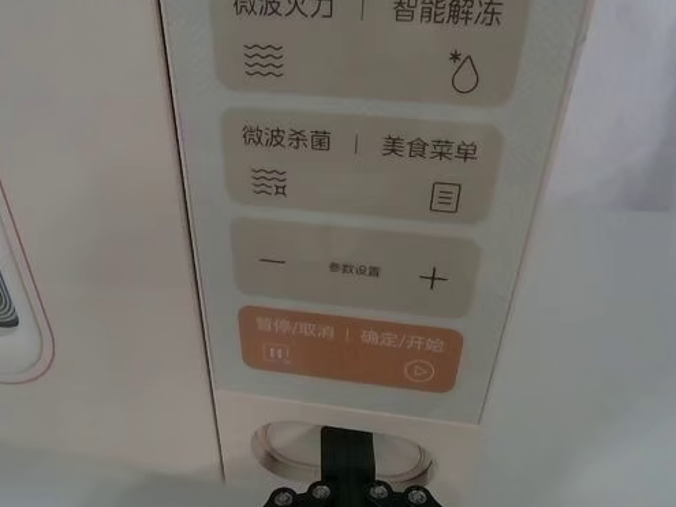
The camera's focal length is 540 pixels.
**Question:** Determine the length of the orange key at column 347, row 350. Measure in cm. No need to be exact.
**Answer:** I'd put the orange key at column 347, row 350 at 6 centimeters.

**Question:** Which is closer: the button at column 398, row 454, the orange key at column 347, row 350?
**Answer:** Going with the orange key.

